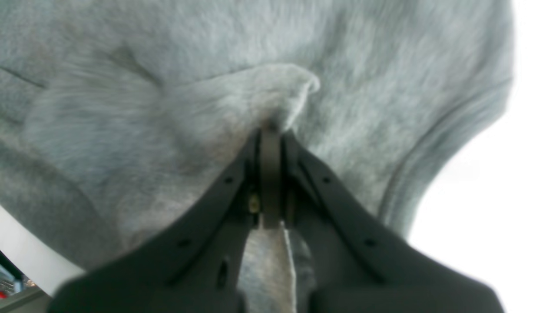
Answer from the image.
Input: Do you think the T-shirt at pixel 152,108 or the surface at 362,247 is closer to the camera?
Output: The surface at 362,247.
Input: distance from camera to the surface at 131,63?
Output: 13.7 centimeters.
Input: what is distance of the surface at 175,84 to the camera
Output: 13.7 centimeters.
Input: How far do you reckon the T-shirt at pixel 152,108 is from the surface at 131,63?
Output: 2.9 centimeters.
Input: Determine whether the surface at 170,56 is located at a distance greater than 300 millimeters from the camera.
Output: No.
